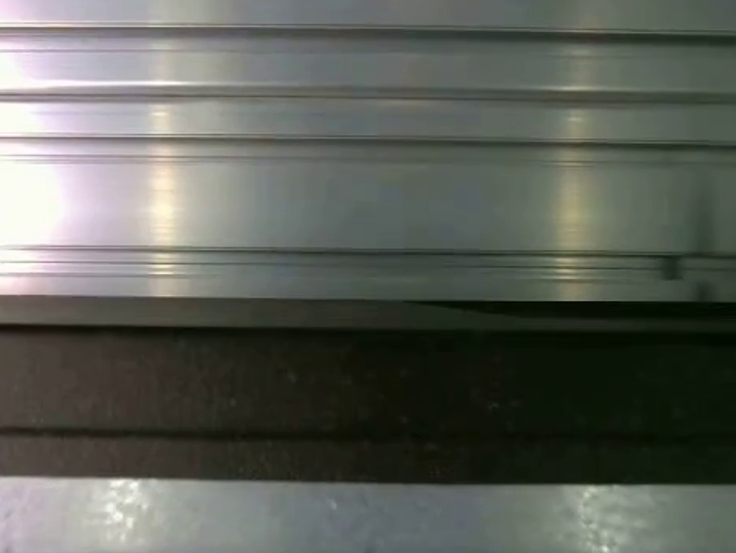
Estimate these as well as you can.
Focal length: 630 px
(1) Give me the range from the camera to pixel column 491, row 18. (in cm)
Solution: 22.9
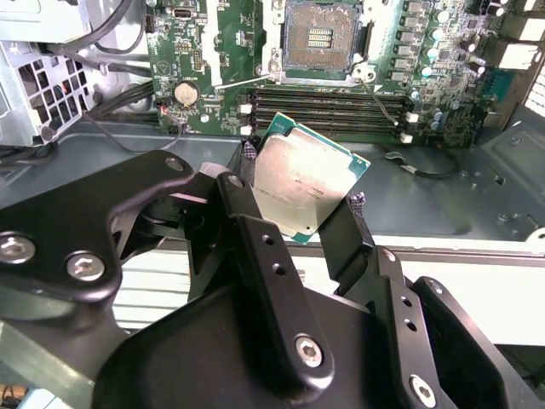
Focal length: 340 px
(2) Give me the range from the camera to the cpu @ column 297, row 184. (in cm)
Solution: 15.0
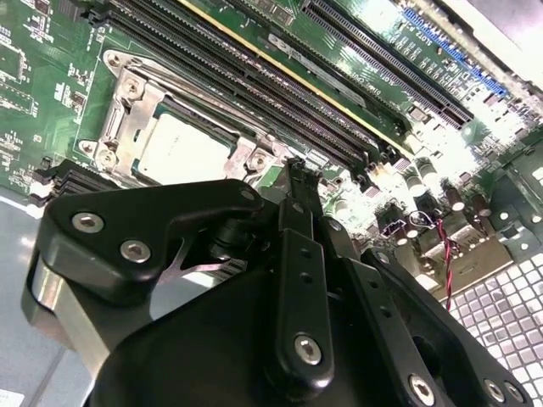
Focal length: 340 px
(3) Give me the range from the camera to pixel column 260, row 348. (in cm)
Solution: 6.9
